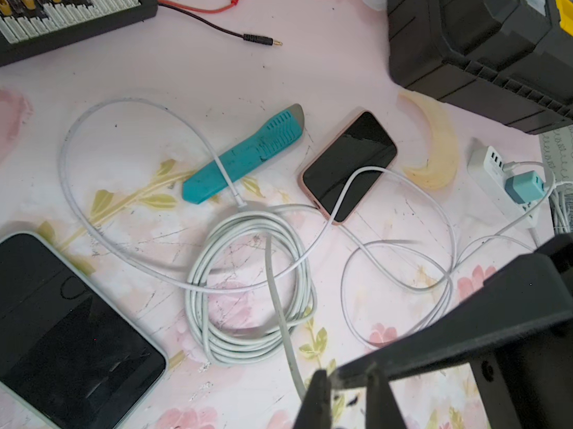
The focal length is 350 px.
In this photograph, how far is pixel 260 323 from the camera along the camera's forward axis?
36.3cm

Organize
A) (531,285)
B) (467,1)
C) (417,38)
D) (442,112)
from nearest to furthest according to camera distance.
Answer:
(531,285), (467,1), (417,38), (442,112)

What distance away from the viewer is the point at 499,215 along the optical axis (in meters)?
0.54

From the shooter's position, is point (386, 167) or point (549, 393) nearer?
point (549, 393)

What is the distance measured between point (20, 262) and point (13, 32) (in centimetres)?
16.4

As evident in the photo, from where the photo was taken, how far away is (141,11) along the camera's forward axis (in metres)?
0.34

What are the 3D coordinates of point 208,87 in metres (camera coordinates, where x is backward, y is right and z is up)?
(-0.375, -0.077, 0.125)

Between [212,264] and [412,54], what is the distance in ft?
1.16

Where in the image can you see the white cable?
(198, 298)

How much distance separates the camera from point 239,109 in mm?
385

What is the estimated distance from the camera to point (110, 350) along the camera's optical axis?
0.30 metres

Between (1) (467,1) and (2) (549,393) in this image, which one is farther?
(1) (467,1)

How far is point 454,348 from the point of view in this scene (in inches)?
4.00

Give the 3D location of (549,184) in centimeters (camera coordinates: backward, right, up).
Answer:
(-64.3, 55.1, 5.9)

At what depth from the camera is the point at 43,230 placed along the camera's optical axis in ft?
1.01

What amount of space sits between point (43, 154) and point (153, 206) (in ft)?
0.28

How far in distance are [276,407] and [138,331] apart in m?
0.14

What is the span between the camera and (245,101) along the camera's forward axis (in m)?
0.39
